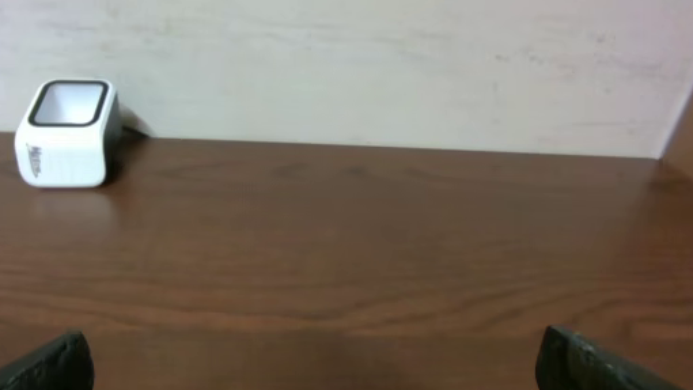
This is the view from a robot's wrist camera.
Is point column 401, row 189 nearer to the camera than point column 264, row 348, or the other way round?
point column 264, row 348
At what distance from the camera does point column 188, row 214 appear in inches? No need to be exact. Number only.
17
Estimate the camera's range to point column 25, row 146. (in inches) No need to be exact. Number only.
16
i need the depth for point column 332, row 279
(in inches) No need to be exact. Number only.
15
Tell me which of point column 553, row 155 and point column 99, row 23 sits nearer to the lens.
point column 99, row 23
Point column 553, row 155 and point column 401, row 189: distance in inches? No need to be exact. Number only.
11
